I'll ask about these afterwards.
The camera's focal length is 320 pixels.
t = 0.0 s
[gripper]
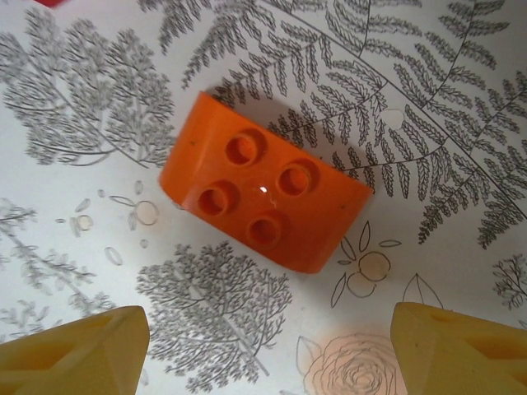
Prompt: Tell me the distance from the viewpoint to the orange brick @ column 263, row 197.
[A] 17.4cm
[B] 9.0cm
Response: B

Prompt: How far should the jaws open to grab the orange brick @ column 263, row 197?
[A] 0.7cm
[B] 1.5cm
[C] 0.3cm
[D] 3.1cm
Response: D

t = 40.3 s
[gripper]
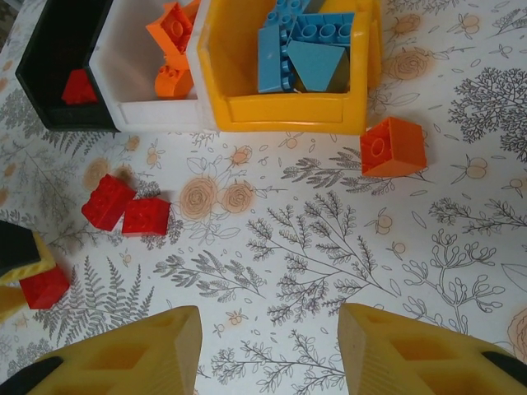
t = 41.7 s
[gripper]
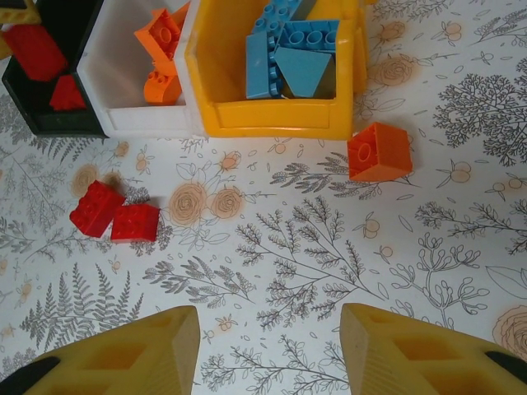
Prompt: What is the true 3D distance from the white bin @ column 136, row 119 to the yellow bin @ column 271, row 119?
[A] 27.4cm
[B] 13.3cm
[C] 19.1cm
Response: B

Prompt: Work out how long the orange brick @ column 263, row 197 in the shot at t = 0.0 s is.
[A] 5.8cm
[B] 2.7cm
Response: A

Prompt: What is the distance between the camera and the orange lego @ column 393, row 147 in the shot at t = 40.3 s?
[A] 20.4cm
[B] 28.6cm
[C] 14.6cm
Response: A

